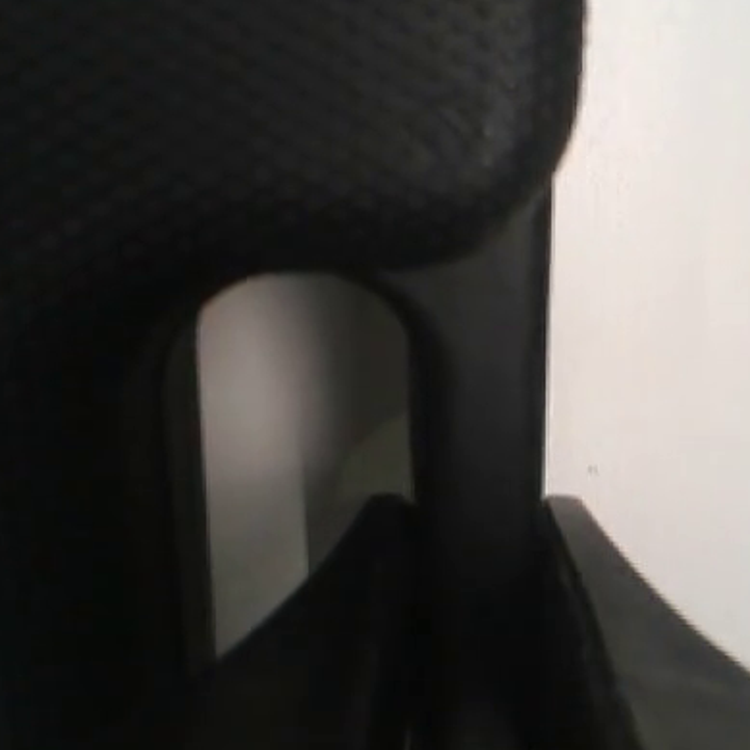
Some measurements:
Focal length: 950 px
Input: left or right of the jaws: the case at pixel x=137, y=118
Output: left
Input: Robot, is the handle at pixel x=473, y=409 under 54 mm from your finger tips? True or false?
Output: true
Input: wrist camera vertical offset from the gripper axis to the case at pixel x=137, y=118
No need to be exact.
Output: up by 64 mm
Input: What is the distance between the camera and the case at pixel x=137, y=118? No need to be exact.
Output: 79 mm
